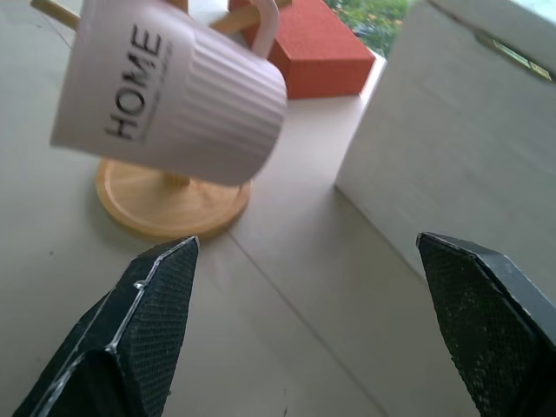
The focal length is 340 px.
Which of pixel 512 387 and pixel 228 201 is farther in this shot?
pixel 228 201

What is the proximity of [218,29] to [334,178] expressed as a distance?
0.179m

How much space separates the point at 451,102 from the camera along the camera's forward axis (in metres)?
0.209

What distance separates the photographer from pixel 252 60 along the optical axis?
191mm

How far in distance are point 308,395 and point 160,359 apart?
0.173 meters

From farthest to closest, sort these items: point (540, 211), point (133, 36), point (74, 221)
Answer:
point (74, 221)
point (540, 211)
point (133, 36)

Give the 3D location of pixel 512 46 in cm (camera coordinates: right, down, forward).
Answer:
(12.3, -8.3, 17.4)

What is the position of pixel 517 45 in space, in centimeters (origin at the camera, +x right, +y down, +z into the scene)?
(12.4, -8.3, 17.2)

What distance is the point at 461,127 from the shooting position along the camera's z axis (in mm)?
209

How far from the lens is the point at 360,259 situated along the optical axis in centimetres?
28.4

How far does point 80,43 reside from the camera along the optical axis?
0.450ft

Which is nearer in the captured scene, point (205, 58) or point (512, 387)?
point (512, 387)

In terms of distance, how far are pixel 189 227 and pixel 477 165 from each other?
0.201m

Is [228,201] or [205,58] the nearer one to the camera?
[205,58]

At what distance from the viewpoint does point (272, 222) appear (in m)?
0.288

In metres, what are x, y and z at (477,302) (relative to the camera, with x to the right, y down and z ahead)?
(0.043, 0.020, 0.071)

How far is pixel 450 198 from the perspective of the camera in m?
0.233

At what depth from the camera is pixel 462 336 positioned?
0.254 ft

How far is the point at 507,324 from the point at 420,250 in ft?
0.128

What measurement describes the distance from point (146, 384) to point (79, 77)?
0.129 metres

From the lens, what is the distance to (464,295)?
76 millimetres

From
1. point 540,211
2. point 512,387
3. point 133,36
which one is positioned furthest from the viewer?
point 540,211

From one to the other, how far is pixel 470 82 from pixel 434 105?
25 mm
